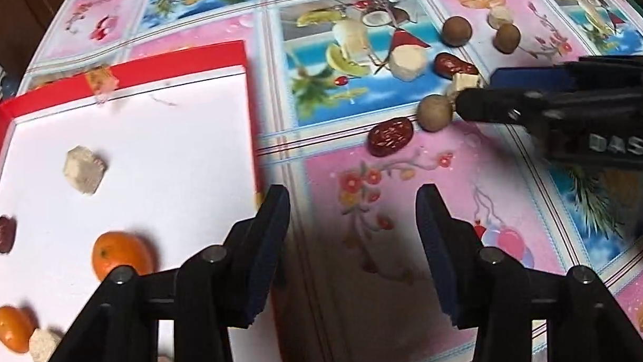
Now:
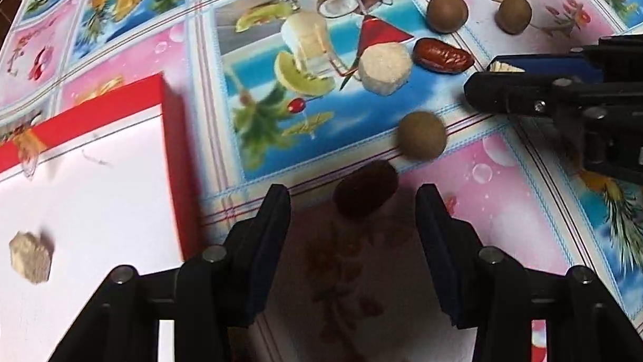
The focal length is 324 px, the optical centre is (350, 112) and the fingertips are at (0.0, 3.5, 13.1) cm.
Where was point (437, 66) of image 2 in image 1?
[447, 74]
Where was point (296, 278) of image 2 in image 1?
[330, 196]
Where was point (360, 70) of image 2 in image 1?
[390, 63]
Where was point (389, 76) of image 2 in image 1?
[411, 66]
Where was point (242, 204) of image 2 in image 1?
[294, 142]
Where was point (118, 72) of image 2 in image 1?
[190, 42]
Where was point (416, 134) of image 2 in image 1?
[429, 110]
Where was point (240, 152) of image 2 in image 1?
[295, 107]
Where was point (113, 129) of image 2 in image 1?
[187, 80]
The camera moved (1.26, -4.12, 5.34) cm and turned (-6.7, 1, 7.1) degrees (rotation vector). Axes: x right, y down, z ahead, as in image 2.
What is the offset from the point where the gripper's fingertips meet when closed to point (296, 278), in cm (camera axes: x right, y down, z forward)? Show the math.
In image 1: (330, 196)
Lens distortion: too large to triangulate
Estimated depth ≈ 11.7 cm
Right of the camera ≈ -2.2 cm
Down from the camera ≈ 6.7 cm
From the fingertips = (right, down, depth) - fingertips = (-2.2, 6.7, 11.7) - (0.0, 3.5, 13.1) = (-2.2, 3.2, -1.4) cm
Between the fingers? no
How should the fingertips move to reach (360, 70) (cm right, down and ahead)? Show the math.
In image 1: (390, 63)
Lens distortion: small
Corrected for the turn = (390, 63) rotated by (6.7, -1, -7.1) degrees = (376, 19)
Shift in y = 19 - 70 = -51 px
Pixels from centre = 19 - 112 = -93 px
Depth = (focal length * move down - pixels from centre * move ahead) / shift = (324 * (-4.12) - (-93) * 5.34) / (-51) = (-1334.88 - (-496.62)) / (-51) = -838.26 / (-51) = 16.4 cm
Right of the camera = (x - centre x) * depth / focal length = (360 - 350) * 16.4 / 324 = 0.5 cm
Down from the camera = (y - centre y) * depth / focal length = (70 - 112) * 16.4 / 324 = -2.1 cm
From the fingertips = (right, down, depth) - fingertips = (0.5, -2.1, 16.4) - (0.0, 3.5, 13.1) = (0.5, -5.6, 3.3) cm
Between the fingers? no
